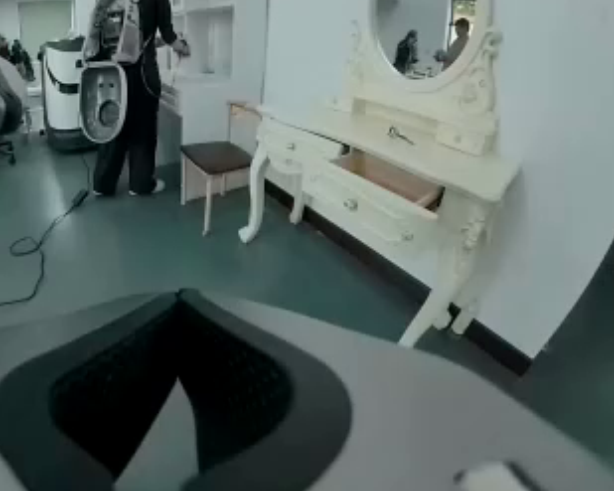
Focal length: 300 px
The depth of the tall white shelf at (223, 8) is 1529 millimetres.
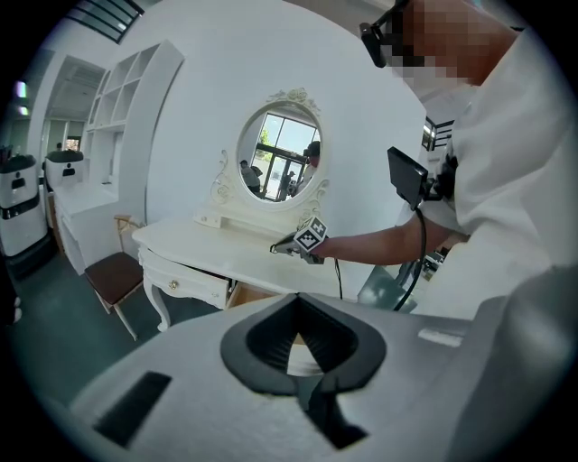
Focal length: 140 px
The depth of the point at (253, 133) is 671 millimetres.
